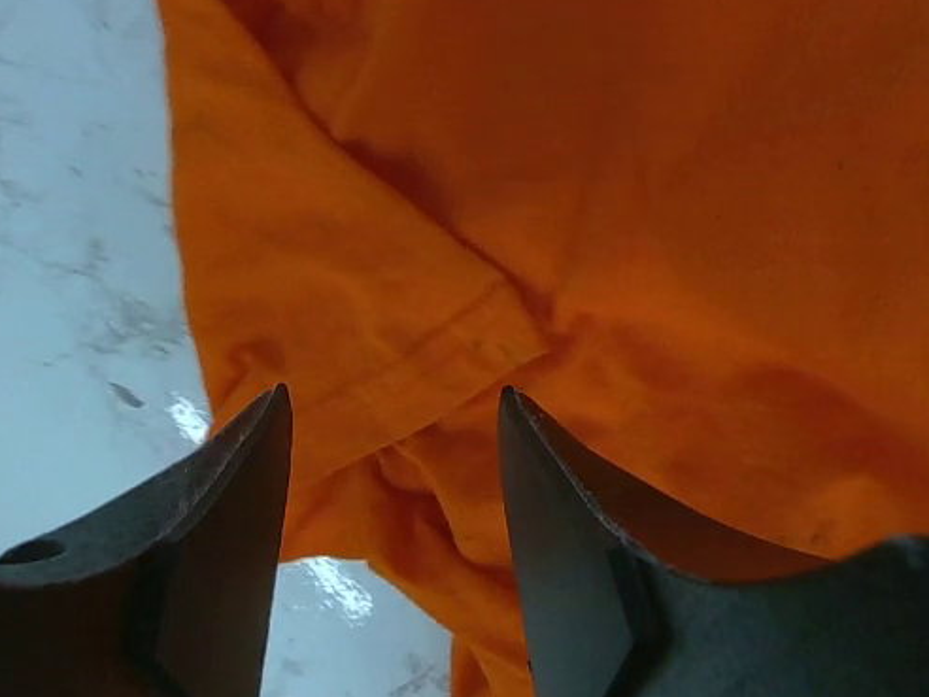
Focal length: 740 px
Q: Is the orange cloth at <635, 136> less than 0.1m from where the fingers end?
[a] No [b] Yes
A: [b]
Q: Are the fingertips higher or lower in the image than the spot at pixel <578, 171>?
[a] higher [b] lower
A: [b]
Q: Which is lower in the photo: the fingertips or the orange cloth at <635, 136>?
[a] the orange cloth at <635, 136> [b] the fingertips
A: [b]
